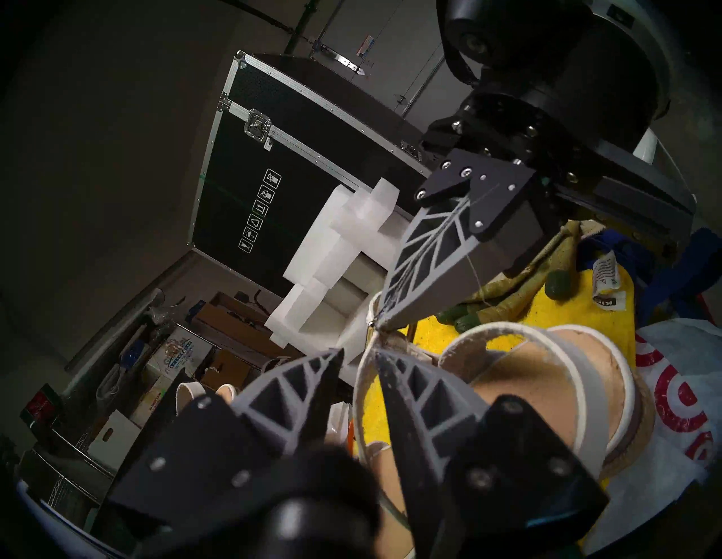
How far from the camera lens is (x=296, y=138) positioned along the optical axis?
1.034 meters

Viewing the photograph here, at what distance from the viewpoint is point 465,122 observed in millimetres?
107

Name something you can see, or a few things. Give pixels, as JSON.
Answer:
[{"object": "thin ankle strap", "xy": [359, 390]}]

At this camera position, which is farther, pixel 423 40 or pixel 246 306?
pixel 246 306

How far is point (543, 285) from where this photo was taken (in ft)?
0.759

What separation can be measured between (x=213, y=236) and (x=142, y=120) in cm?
179.2

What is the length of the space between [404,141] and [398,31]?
2.083 meters

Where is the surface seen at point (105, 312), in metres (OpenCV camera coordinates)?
(-2.231, 0.310, 2.057)

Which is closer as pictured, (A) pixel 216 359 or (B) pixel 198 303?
(A) pixel 216 359

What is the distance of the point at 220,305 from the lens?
2.943m

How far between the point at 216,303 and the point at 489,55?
325.9 centimetres

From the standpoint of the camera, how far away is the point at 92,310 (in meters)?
1.992

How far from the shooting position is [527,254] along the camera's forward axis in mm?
114

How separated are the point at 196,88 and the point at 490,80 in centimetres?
335.3

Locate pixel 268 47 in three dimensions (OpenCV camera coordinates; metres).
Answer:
(-0.894, -2.257, 2.347)

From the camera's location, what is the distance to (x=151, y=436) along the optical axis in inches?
20.11

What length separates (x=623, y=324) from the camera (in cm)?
14.1

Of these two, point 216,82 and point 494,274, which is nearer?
point 494,274
